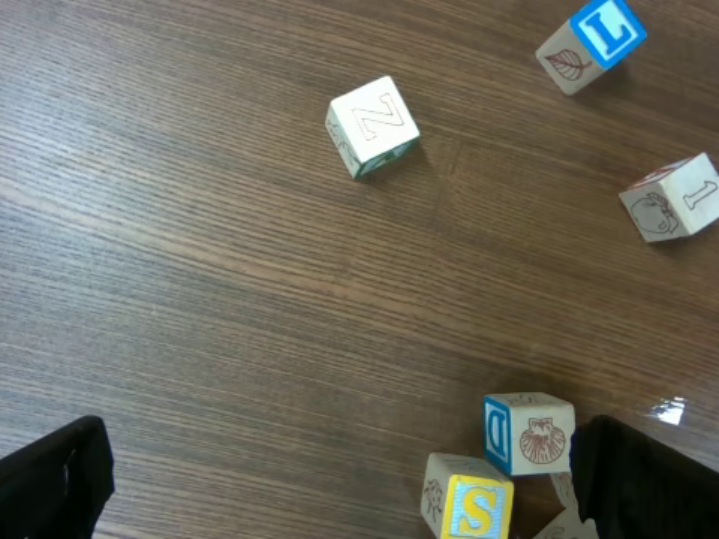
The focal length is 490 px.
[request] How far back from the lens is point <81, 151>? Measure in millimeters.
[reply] About 221 mm from the camera.
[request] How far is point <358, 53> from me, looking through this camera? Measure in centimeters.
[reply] It's 24.4 cm away.
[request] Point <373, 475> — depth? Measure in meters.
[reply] About 0.230 m.
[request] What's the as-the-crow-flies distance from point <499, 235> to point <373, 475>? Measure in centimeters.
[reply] ~13.3 cm
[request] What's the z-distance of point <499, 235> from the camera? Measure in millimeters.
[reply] Around 248 mm.
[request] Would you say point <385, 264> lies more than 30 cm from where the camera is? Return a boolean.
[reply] False
